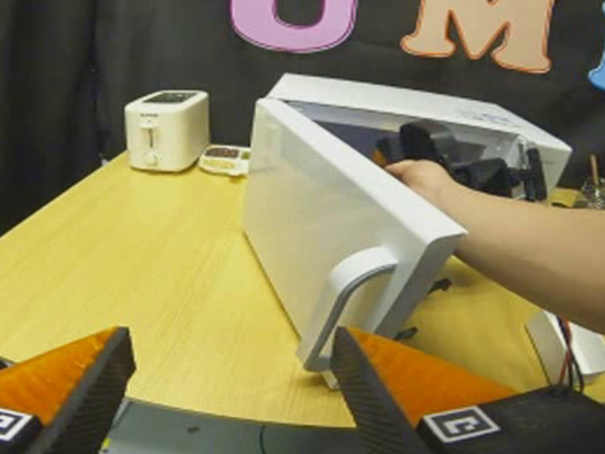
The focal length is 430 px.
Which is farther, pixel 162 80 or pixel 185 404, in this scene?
pixel 162 80

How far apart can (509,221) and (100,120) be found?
0.95 metres

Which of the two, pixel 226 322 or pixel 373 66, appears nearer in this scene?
pixel 226 322

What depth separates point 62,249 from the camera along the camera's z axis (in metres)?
0.48

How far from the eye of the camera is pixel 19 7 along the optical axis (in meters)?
0.55

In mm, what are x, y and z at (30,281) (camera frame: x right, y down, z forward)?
(-313, 82, 415)

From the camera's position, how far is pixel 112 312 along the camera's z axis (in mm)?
408

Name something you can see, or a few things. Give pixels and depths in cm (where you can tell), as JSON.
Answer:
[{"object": "oven door", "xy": [333, 222], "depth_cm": 31.6}, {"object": "worktop", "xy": [130, 268], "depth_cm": 48.4}, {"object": "white toaster", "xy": [168, 129], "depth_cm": 69.0}, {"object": "bare forearm", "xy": [601, 268]}]

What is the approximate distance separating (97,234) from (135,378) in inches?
11.06

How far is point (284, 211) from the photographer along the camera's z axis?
0.43 metres

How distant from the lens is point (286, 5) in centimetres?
75.2

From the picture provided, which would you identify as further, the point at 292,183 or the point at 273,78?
the point at 273,78

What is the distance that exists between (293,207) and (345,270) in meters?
0.16

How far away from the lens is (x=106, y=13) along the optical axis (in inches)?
29.37

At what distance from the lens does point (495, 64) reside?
78.7cm

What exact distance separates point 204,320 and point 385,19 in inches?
28.72

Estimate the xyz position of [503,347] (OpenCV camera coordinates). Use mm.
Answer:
(246, 168, 449)

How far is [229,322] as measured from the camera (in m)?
0.44
